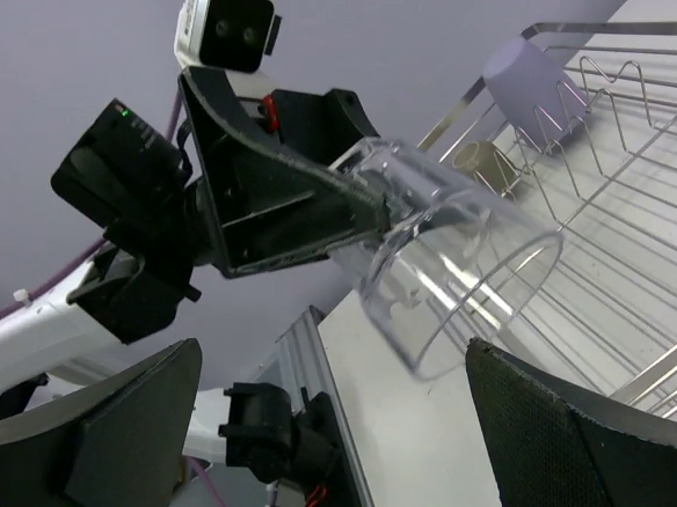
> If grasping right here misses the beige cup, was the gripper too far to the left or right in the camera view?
left
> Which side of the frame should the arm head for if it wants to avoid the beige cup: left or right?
left
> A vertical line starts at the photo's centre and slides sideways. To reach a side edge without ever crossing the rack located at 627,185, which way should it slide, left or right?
left
